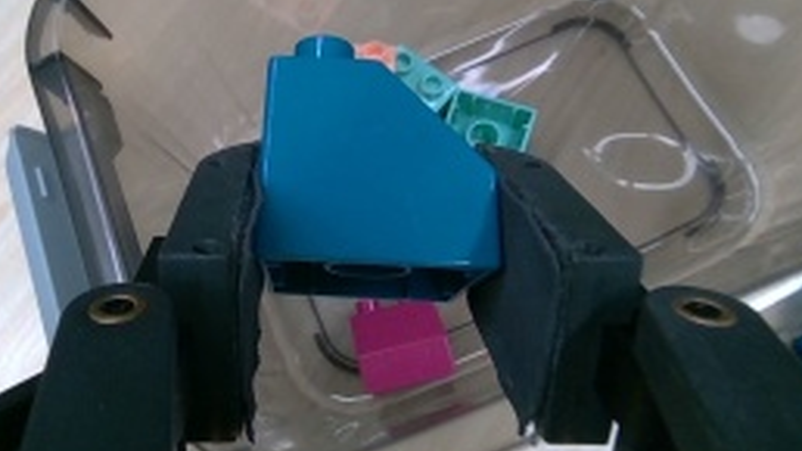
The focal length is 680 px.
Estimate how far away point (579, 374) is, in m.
0.076
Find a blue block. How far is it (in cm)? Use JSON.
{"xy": [377, 225], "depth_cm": 9.4}
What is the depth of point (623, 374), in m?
0.074
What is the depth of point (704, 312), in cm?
7.1
